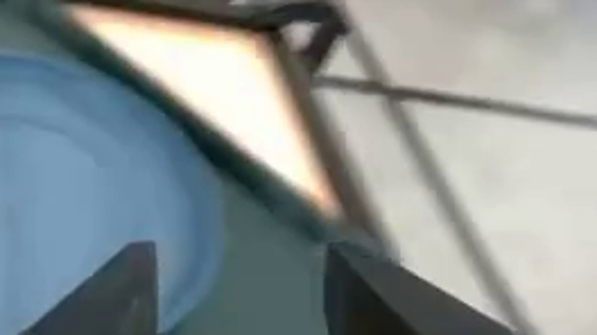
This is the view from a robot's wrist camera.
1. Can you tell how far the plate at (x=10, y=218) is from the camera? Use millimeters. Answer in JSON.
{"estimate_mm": 424}
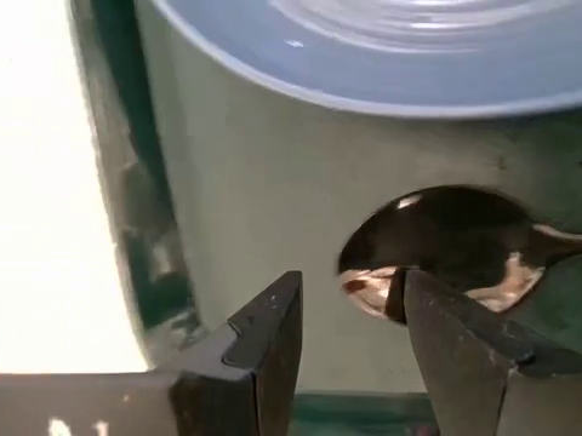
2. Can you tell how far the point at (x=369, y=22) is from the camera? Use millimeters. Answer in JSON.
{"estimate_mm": 120}
